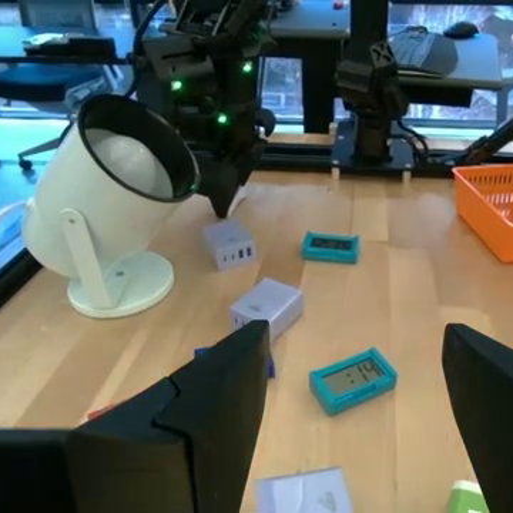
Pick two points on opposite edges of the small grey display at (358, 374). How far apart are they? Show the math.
Actual size ≈ 4.4 cm
Endpoints: (329, 387), (378, 366)
Size in pixels = √((378 − 329)² + (387 − 366)²) = 53 px
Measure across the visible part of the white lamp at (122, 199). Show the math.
Actual size ≈ 19.8 cm
Endpoints: (71, 302), (163, 119)
Size in pixels = √((163 − 71)² + (302 − 119)²) = 205 px
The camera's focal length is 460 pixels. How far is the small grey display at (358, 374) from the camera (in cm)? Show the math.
Distance = focal length × actual size ÷ size in pixels = 460 × 4.4 ÷ 53 = 38.2 cm
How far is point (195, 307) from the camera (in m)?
0.455
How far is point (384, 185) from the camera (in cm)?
68.3
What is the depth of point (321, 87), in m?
1.054
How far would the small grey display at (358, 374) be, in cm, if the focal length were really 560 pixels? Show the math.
Distance = focal length × actual size ÷ size in pixels = 560 × 4.4 ÷ 53 = 46.5 cm
